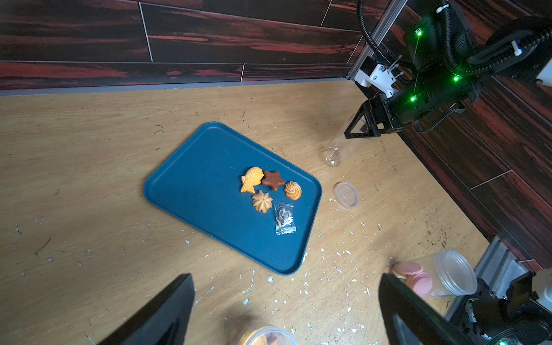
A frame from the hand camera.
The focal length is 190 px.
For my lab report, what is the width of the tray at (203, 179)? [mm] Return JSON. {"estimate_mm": 220}
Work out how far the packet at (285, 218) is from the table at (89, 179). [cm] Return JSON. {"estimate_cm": 34.0}
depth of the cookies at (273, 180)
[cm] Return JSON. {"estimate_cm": 41.6}
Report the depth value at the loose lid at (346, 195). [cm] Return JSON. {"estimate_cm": 48.8}
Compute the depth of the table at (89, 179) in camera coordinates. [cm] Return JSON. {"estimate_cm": 32.0}
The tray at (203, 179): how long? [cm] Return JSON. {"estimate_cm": 31.5}
